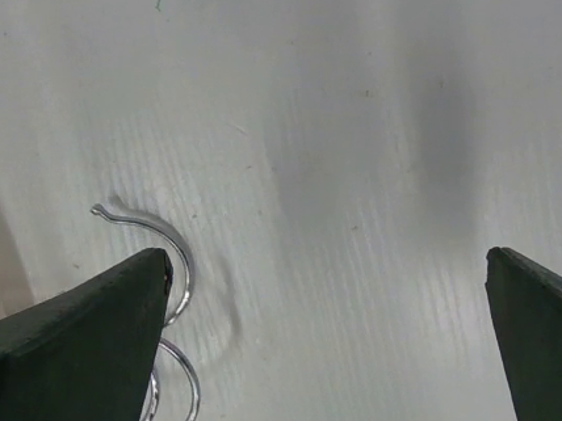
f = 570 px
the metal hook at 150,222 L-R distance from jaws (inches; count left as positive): 2.7
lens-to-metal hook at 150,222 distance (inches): 8.6
